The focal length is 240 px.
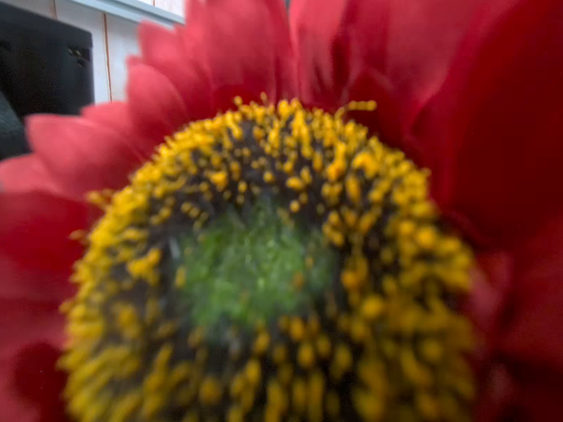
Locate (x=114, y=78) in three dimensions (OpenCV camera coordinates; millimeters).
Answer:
(-316, -235, 444)

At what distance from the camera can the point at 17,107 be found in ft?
0.349

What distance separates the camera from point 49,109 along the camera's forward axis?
0.391ft

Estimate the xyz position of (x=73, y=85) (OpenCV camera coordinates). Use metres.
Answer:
(-0.111, -0.063, 0.125)

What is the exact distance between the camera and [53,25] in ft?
0.360

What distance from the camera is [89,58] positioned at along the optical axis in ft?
0.421

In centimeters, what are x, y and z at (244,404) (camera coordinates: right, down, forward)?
(-0.8, 3.9, 5.2)

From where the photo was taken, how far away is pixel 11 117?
10.1cm

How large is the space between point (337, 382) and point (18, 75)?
0.167 metres

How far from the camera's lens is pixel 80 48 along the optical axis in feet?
0.403

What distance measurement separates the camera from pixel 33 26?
104mm

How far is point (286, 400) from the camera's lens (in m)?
0.048

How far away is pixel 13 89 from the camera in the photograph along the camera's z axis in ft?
0.341
